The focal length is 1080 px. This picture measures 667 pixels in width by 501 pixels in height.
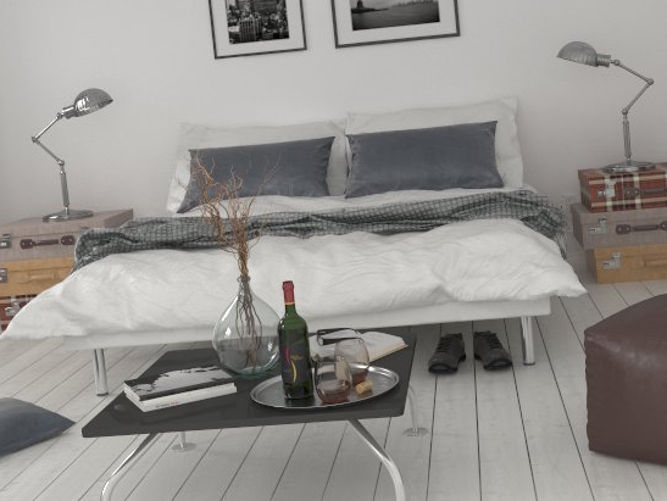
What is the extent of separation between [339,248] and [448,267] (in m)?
0.43

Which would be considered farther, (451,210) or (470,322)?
(470,322)

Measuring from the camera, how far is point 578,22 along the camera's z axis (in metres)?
6.01

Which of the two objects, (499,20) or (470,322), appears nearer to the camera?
(470,322)

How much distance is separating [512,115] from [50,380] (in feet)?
9.35

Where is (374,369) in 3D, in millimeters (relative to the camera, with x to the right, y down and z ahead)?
(116, 330, 3021)

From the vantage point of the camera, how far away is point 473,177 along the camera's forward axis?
5522 mm

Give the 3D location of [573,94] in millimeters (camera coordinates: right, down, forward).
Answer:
(1368, -888, 6074)

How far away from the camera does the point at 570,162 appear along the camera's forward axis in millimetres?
6137

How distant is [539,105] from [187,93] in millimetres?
2050

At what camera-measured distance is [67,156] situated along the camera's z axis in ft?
21.3

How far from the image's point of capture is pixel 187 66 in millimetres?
6309

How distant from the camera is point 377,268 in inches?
157

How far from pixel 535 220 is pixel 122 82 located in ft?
9.99

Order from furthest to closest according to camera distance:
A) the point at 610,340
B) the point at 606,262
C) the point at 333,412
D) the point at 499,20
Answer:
the point at 499,20 → the point at 606,262 → the point at 610,340 → the point at 333,412

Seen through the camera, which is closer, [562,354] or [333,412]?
[333,412]

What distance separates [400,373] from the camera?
2978 mm

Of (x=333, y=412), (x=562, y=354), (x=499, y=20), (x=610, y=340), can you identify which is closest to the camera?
(x=333, y=412)

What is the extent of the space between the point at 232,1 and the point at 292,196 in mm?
1340

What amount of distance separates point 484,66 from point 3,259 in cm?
286

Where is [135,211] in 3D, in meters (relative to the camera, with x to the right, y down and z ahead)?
(-1.17, -0.23, 6.48)

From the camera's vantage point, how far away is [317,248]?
4.21m

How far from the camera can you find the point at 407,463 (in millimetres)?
3193
